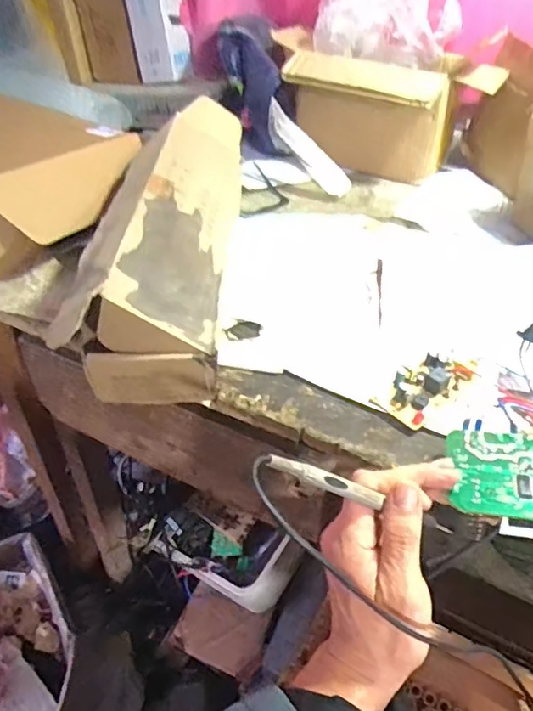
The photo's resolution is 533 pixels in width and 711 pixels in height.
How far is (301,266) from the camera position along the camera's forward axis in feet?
1.990

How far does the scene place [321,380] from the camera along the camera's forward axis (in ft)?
1.542

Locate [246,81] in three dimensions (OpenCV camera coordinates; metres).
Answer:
(-0.029, -0.397, 0.786)

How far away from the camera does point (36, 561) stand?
1008 mm

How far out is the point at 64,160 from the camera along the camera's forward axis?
0.684 metres

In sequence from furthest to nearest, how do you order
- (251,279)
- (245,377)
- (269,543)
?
(269,543) → (251,279) → (245,377)

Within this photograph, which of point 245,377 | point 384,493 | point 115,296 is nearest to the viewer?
point 384,493

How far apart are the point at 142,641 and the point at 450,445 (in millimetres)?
867

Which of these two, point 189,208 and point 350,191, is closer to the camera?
point 189,208

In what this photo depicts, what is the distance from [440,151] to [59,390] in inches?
23.86

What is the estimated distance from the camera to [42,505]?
42.55 inches

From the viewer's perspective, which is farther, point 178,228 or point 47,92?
point 47,92

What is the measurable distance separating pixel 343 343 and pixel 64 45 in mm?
790

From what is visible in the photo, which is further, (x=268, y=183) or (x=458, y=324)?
(x=268, y=183)

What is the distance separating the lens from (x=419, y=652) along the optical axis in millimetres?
307

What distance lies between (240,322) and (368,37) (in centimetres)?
46.7

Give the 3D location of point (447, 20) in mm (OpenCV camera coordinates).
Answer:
(239, -440, 710)

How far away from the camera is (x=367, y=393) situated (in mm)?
453

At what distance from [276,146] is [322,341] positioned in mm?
411

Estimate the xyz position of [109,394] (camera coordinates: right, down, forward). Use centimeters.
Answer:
(-12.9, 3.2, 44.2)

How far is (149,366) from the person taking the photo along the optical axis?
0.417 metres

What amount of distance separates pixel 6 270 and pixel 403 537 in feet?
1.737

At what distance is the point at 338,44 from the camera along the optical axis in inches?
28.40
